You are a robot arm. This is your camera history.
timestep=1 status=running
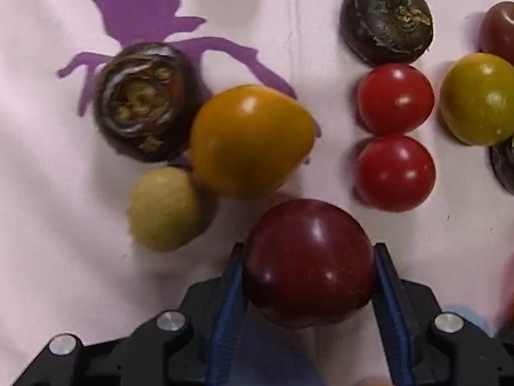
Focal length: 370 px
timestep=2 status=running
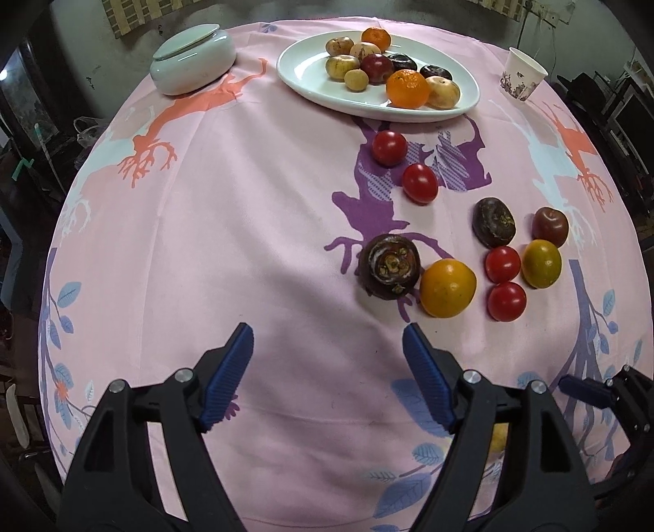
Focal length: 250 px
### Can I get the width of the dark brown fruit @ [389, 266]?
4.1 centimeters

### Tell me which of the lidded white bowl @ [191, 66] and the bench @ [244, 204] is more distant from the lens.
the lidded white bowl

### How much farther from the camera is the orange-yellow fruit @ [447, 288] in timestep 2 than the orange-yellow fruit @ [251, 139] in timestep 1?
2.7 centimeters

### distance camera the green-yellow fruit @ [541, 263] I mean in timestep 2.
14.3 centimeters

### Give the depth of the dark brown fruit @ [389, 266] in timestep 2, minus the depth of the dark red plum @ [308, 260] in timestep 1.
5.9 centimeters

